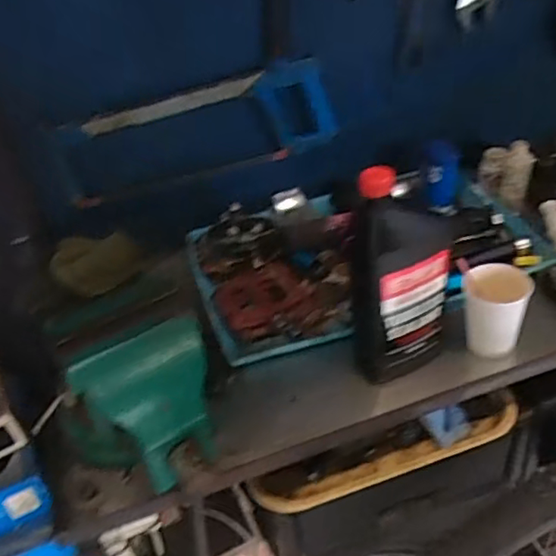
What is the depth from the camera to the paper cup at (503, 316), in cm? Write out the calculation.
Edge pixels: (498, 263), (498, 357)
Physical size across the line of sight: about 11.0 cm
Size in the image = 357 - 263 = 94 px
Focal length: about 590 px
Depth = focal length * physical size / size in the image = 590 * 11.0 / 94 = 69.0 cm
